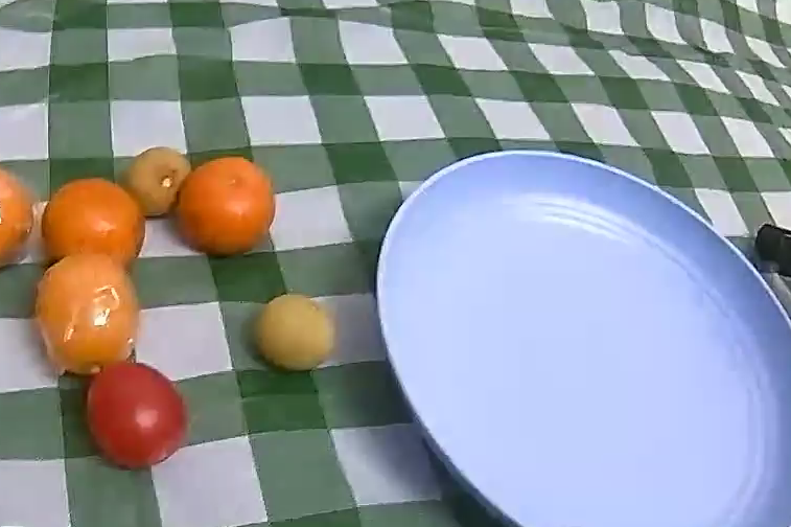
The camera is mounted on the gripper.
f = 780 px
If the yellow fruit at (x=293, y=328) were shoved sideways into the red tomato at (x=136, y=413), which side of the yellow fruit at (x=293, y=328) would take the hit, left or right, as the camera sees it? left
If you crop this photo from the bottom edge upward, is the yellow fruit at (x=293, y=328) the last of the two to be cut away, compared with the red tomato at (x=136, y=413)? yes
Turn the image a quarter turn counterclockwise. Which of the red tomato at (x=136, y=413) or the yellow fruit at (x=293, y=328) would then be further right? the red tomato
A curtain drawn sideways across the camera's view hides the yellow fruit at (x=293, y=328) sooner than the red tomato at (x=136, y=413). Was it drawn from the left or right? right
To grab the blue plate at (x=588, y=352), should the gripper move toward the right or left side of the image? right
